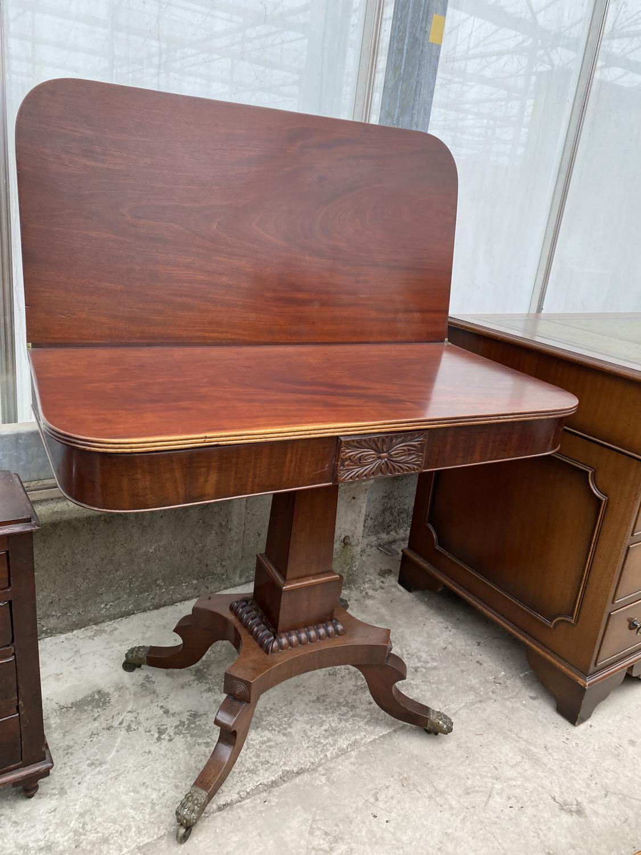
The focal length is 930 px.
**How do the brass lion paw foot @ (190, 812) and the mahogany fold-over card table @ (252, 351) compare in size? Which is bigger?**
the mahogany fold-over card table

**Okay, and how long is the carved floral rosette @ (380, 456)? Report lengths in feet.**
roughly 0.4 ft

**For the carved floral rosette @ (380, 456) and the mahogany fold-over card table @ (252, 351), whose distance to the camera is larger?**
the mahogany fold-over card table

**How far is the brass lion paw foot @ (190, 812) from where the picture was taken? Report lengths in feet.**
roughly 5.3 ft

